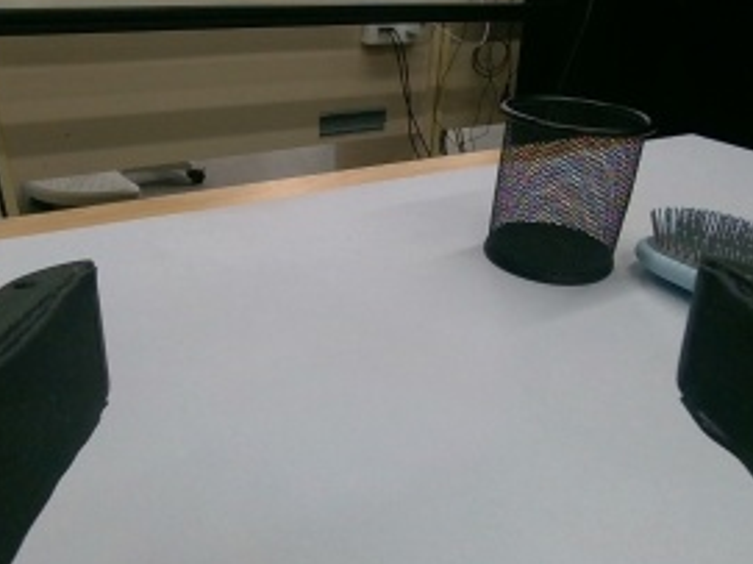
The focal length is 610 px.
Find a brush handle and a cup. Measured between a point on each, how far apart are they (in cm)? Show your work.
Brush handle: pixel (657, 262), depth ≈ 36.9 cm
Cup: pixel (571, 151), depth ≈ 33.7 cm
Gap across the image ≈ 9.2 cm
Depth gap = 36.9 - 33.7 = 3.2 cm
Distance = √(gap across the image² + depth gap²) = √(9.2² + 3.2²) = 9.7 cm
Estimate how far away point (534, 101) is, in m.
0.39
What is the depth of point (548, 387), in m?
0.28
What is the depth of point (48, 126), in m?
1.35
